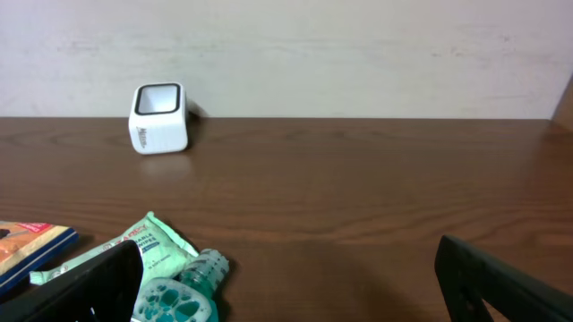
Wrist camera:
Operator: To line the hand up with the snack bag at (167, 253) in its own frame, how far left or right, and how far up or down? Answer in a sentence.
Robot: To center the snack bag at (167, 253) on the tool axis, the gripper moves 110 mm left and 123 mm down.
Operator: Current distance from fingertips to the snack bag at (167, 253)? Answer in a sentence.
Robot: Measured from the fingertips, the snack bag at (167, 253) is 216 mm away.
